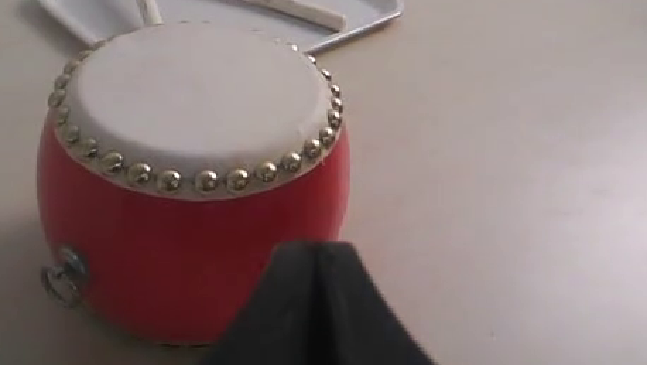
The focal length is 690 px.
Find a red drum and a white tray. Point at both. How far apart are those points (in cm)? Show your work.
Red drum: pixel (192, 156), depth ≈ 25.5 cm
White tray: pixel (95, 4), depth ≈ 55.5 cm
Offset across the image ≈ 16.3 cm
Depth offset = 55.5 - 25.5 = 30.0 cm
Total distance = √(offset across the image² + depth offset²) = √(16.3² + 30.0²) = 34.1 cm
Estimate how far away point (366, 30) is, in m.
0.57
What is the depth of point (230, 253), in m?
0.26
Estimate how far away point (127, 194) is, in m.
0.25
